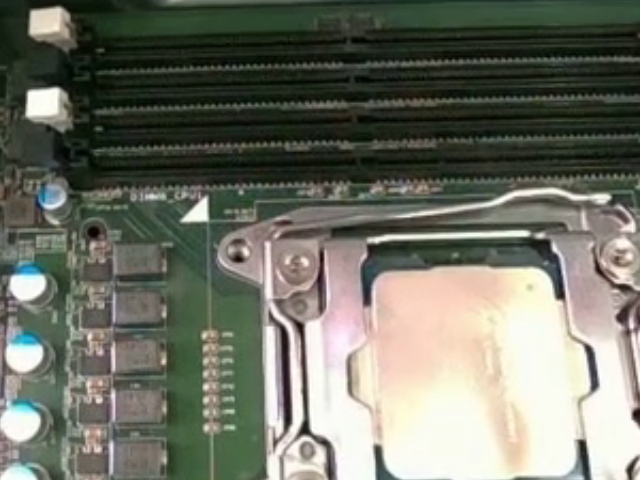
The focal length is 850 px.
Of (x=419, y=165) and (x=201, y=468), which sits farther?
(x=419, y=165)

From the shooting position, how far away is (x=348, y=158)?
0.192m

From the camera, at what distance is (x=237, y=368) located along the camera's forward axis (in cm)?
18.0

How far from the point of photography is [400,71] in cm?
20.0

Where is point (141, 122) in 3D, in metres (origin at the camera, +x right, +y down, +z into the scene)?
(-0.041, -0.027, 0.190)

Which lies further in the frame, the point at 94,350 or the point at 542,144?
the point at 542,144

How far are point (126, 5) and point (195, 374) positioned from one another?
0.302 ft

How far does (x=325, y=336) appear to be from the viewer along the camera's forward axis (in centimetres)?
17.8

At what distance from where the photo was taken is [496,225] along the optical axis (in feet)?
0.628

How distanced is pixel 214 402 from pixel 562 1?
0.127m

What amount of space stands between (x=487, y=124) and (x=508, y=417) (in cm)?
6.6

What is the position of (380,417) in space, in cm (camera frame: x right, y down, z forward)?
(1.2, 3.5, 17.3)

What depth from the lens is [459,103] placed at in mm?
201

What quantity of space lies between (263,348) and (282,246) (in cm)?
2.2

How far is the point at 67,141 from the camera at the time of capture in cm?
17.9

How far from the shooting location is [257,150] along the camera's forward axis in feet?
0.633

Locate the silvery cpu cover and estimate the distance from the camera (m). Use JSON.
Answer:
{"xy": [314, 342], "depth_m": 0.177}
